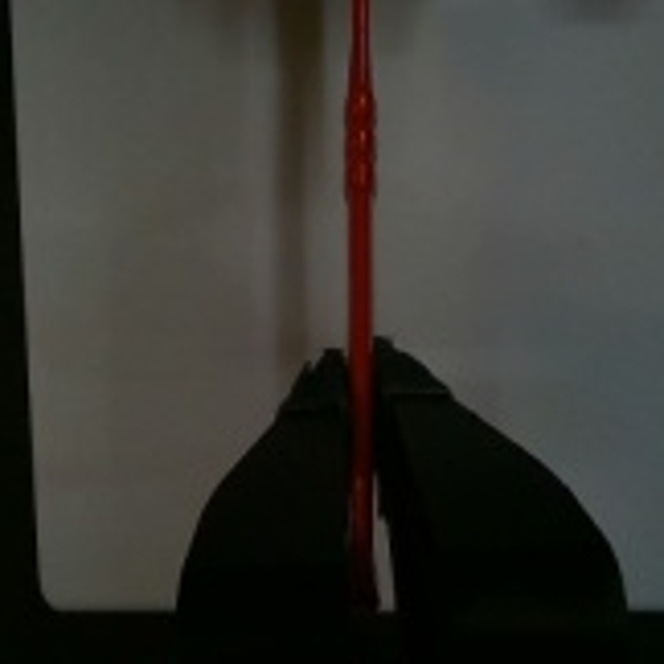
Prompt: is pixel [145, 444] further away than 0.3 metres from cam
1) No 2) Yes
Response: 1

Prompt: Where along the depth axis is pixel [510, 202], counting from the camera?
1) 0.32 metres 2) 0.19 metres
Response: 2

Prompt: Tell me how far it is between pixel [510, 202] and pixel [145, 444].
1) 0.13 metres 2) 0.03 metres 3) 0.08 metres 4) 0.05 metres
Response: 1

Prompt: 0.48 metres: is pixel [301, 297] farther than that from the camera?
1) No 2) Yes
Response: 1

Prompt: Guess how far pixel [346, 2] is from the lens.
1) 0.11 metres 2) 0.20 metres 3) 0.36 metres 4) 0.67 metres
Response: 2

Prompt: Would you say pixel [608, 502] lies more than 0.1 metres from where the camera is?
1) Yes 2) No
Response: 1

